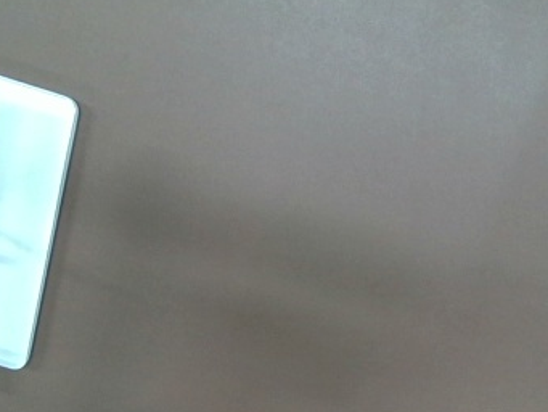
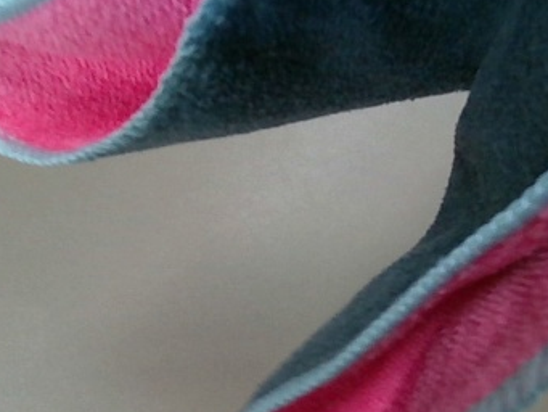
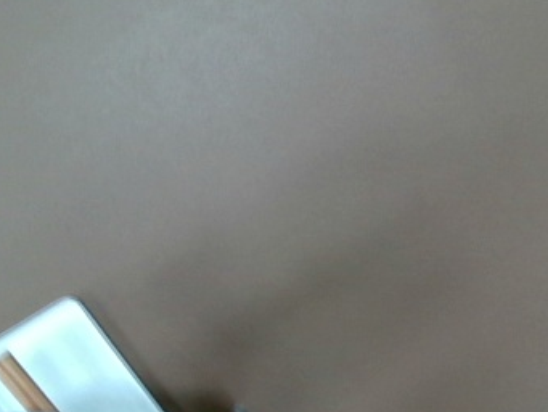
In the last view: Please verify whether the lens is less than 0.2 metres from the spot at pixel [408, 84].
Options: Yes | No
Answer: No
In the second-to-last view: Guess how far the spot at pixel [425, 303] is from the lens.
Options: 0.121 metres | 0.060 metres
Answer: 0.121 metres
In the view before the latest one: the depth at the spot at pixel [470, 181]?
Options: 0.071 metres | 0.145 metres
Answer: 0.145 metres
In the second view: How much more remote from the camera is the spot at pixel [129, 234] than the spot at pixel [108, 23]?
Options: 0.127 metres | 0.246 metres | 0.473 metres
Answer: 0.246 metres
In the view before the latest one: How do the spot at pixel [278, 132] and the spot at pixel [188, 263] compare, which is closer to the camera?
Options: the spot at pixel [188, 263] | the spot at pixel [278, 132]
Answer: the spot at pixel [188, 263]
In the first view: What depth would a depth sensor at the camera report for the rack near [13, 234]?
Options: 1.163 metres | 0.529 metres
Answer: 0.529 metres
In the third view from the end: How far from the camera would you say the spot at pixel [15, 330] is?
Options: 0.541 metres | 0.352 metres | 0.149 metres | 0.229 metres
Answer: 0.541 metres
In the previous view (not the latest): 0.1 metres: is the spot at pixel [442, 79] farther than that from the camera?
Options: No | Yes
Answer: Yes
